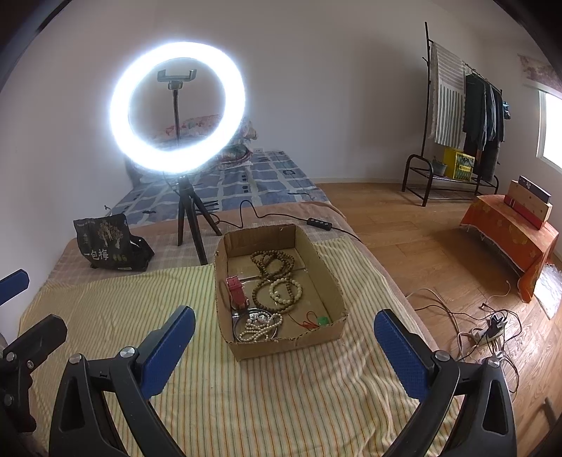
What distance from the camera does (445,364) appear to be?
5.3 centimetres

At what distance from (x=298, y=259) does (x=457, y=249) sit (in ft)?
3.876

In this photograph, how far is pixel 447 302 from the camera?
28.00 inches

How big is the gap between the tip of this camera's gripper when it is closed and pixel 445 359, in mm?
96

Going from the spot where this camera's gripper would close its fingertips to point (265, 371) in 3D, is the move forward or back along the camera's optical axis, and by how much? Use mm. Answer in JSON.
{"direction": "forward", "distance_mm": 134}

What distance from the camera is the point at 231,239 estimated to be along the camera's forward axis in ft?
1.476

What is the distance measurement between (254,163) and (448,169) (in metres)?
1.744

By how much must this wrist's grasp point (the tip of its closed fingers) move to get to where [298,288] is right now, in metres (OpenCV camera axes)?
(0.027, 0.042, 0.253)

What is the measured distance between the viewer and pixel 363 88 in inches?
54.51

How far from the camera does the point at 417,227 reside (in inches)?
47.83

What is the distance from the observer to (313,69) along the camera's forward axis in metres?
1.275

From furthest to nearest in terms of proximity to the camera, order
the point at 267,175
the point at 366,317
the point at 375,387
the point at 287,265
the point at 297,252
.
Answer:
the point at 267,175, the point at 297,252, the point at 287,265, the point at 366,317, the point at 375,387

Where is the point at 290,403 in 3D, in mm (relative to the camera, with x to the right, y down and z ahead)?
(9, 203, 222)

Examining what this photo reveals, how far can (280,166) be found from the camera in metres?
1.182

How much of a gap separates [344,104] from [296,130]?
0.485m

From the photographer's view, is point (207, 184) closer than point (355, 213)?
Yes

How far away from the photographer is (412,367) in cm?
6.2

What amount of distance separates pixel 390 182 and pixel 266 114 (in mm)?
1351

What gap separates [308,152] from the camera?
168.9 cm

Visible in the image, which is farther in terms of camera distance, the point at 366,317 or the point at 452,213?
the point at 452,213

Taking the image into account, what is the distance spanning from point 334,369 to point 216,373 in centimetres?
16.6

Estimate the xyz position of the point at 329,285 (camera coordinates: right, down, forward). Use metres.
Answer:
(0.074, 0.065, 0.335)

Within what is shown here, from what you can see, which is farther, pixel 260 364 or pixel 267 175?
pixel 267 175

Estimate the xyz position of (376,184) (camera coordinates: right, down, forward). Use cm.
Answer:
(88.8, -57.0, 186.8)

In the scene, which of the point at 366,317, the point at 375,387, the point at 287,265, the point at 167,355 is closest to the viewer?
the point at 167,355

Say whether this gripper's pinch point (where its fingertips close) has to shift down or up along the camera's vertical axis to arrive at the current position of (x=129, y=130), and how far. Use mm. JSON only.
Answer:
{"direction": "up", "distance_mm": 247}

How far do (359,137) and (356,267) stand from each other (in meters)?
1.660
